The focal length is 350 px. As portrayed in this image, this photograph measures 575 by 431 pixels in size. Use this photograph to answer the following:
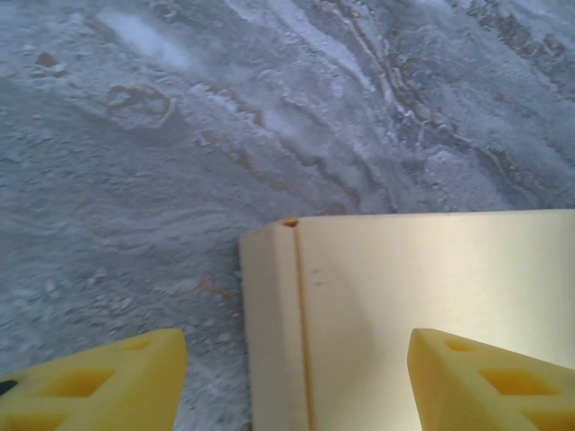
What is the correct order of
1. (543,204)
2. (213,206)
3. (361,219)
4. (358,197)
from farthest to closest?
(543,204), (358,197), (213,206), (361,219)

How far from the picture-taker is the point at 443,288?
115 millimetres

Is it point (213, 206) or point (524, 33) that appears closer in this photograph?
point (213, 206)

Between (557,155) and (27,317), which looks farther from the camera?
(557,155)

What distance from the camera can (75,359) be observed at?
72 millimetres

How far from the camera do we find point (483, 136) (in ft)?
0.658

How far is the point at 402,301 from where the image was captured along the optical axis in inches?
4.21

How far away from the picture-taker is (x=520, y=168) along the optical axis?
8.30 inches

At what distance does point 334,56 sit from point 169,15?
73 mm

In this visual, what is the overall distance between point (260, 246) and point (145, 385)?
0.160 feet

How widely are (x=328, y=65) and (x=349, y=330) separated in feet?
0.392

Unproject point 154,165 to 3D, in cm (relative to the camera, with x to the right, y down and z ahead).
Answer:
(-4.8, -1.8, 12.4)

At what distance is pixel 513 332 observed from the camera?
0.126 m

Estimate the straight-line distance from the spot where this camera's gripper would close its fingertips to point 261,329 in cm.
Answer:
2.0

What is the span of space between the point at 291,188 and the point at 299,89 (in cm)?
4.5

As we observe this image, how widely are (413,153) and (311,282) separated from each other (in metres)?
0.109

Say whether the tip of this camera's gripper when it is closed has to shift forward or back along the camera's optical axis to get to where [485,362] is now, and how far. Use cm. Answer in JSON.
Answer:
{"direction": "back", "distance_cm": 2.3}

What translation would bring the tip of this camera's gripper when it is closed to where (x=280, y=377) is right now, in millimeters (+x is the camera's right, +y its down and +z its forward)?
(-4, 9, 3)

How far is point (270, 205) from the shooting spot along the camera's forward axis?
14.0 cm

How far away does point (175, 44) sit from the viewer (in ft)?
0.436

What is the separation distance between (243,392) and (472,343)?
3.24 inches

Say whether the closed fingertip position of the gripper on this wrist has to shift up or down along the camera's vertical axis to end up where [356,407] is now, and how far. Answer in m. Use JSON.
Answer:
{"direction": "down", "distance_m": 0.017}

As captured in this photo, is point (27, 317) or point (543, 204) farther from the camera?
point (543, 204)

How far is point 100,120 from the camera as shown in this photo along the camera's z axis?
4.66 inches

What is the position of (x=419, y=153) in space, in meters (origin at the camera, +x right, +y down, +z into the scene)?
(0.064, -0.032, 0.178)

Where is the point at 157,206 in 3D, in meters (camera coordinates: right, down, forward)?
(-0.047, -0.003, 0.122)

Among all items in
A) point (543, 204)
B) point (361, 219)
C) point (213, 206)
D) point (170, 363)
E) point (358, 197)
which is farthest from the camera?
point (543, 204)
